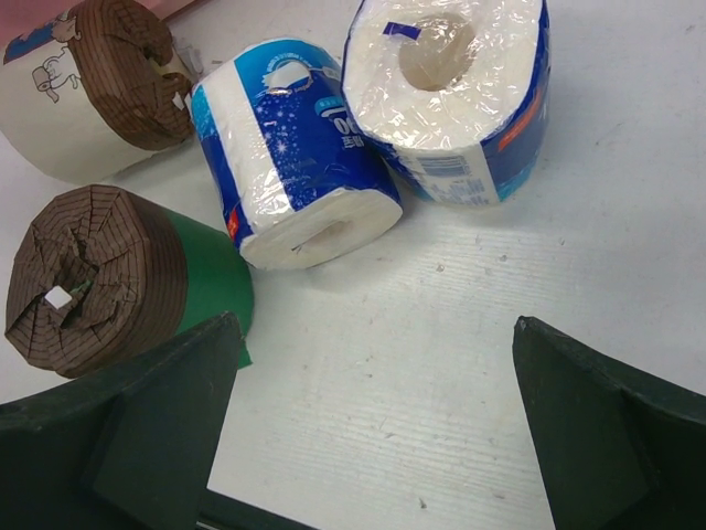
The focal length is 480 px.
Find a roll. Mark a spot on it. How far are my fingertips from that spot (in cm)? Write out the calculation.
Where the fingertips would meet: pixel (375, 323), depth ≈ 14.9 cm
Roll: pixel (308, 193), depth ≈ 25.7 cm
Forward = object depth − fingertip depth = 25.7 − 14.9 = 10.8 cm
Right of the fingertips ≈ -3.8 cm
Down from the fingertips ≈ -5.6 cm
Straight-line distance = √(forward² + right² + down²) = √(10.8² + (-3.8)² + (-5.6)²) = 12.7 cm
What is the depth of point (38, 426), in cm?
6.3
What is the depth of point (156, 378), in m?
0.094
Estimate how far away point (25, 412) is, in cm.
7.2
